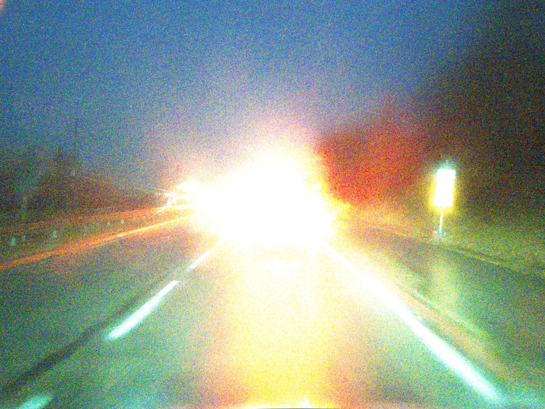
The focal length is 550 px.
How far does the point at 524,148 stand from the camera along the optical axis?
61.3ft

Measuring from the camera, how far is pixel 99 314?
721 centimetres

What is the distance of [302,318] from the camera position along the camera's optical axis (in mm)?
7041

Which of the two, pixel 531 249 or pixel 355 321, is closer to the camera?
pixel 355 321

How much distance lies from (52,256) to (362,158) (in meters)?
46.1

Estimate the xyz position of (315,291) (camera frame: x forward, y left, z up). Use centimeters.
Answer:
(863, -67, -130)

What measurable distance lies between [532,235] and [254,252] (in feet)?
25.3

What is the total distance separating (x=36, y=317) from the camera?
6882mm

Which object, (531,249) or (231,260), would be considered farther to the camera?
(531,249)

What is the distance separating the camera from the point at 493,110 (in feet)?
66.4

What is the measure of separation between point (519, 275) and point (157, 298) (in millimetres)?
6488

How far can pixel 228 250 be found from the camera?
15.0m

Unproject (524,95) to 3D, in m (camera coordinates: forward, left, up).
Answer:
(18.82, -8.80, 3.61)

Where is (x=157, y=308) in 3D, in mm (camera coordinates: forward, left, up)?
(7344, 1508, -1306)

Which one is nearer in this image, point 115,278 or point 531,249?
point 115,278

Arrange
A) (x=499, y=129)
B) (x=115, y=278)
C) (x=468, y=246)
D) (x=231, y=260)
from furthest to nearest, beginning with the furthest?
(x=499, y=129) → (x=468, y=246) → (x=231, y=260) → (x=115, y=278)

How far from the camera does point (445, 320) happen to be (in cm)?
662

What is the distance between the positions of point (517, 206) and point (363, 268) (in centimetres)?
904

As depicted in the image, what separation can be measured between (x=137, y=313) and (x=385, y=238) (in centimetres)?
1417

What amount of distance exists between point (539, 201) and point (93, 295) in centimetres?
1415

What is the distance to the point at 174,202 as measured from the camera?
34141 millimetres

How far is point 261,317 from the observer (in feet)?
22.9

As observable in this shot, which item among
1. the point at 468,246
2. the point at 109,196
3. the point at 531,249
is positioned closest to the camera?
the point at 531,249
